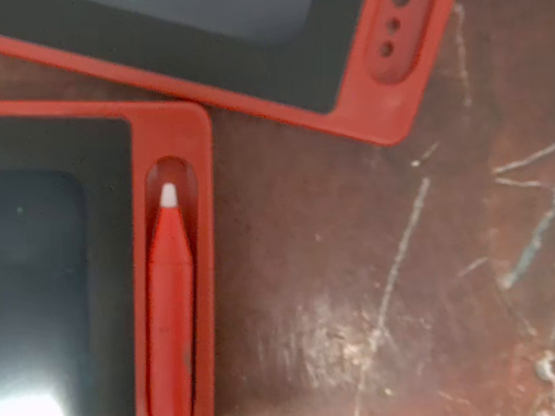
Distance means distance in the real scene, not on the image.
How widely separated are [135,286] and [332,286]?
4.1 centimetres

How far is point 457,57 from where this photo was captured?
0.105 m

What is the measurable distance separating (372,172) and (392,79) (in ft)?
0.056

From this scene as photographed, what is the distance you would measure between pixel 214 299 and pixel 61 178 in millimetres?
38

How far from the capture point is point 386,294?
0.369 feet

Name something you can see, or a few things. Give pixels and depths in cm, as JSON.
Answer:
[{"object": "red stylus", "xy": [170, 309], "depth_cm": 9.8}]

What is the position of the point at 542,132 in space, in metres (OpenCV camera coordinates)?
(0.051, -0.014, 0.112)

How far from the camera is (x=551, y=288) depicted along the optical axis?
11.9 cm

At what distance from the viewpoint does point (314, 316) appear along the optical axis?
110 millimetres

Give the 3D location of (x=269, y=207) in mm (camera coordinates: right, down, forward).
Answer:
(-3, 0, 104)

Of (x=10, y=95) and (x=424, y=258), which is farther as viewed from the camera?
(x=424, y=258)

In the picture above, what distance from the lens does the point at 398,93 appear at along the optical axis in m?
0.100

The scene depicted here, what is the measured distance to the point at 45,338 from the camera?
96mm

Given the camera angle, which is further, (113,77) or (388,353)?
(388,353)

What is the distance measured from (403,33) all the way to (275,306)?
0.182 ft

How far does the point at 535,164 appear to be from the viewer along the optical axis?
11.3cm

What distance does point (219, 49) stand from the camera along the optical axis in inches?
3.63
